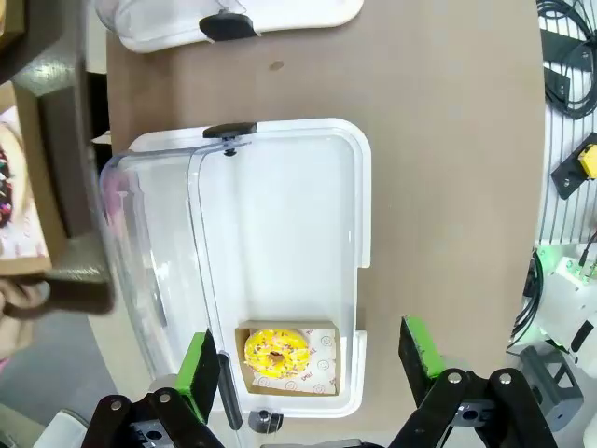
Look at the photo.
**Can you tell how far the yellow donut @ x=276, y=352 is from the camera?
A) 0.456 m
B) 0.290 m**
A)

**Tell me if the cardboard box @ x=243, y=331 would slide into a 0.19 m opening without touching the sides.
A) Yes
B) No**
A)

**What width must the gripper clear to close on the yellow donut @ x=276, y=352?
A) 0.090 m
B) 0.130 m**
A)

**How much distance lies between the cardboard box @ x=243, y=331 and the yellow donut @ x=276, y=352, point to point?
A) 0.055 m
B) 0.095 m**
A)

